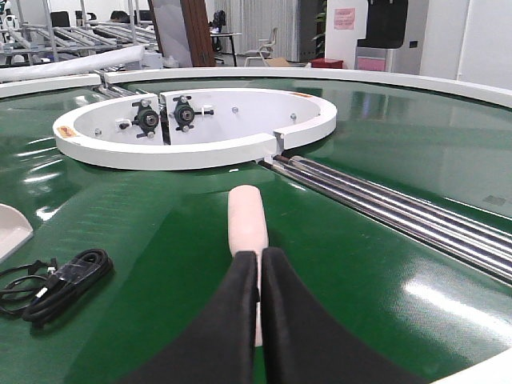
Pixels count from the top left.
(1) How far apart sideways are the gripper tips and the broom, and in what direction, in cm? No need to be exact.
Solution: left: 1
(2) How far must you still advance to be level with the broom, in cm? No need to be exact.
Solution: 26
